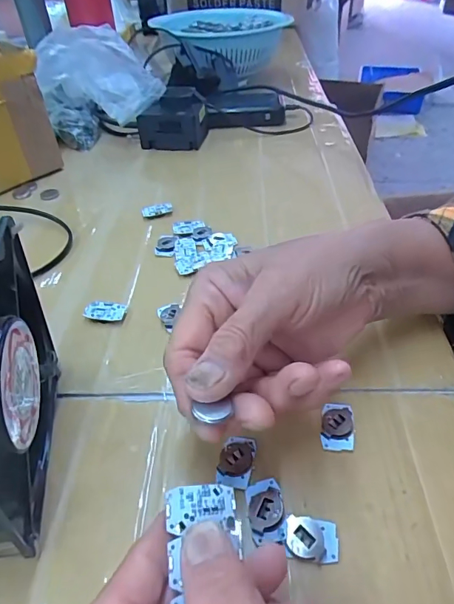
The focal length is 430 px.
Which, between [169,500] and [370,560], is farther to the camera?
[370,560]

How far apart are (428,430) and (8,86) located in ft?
1.53

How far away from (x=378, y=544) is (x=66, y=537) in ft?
0.49

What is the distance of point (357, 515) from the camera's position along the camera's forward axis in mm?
212

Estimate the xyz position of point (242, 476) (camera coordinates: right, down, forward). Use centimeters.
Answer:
(0.8, 9.2, 22.4)

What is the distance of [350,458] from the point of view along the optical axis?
0.23 metres

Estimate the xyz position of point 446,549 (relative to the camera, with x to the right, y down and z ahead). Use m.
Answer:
(0.102, 0.115, 0.198)

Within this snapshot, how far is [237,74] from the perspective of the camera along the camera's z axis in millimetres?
679

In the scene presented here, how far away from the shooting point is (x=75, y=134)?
536 millimetres

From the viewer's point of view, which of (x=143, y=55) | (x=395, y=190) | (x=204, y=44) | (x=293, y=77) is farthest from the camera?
(x=395, y=190)

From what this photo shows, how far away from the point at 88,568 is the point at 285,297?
15.8cm

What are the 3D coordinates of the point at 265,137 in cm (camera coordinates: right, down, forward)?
(5.1, -21.7, 56.3)

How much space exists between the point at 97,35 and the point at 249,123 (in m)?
0.21

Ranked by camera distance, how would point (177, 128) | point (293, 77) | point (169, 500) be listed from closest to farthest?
point (169, 500) → point (177, 128) → point (293, 77)

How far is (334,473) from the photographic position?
0.745 feet

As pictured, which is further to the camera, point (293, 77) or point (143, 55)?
point (143, 55)

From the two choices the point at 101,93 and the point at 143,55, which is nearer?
the point at 101,93

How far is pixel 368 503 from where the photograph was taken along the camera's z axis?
0.21 meters

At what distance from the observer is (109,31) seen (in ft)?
1.64

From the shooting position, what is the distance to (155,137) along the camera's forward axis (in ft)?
1.74

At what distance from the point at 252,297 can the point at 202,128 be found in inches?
15.84

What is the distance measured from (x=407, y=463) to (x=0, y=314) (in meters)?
0.22

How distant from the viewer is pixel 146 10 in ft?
3.41
